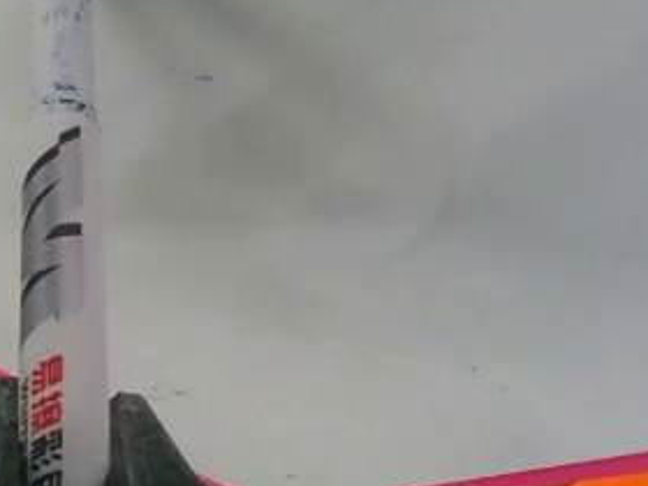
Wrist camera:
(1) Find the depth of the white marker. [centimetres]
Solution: 11 cm.
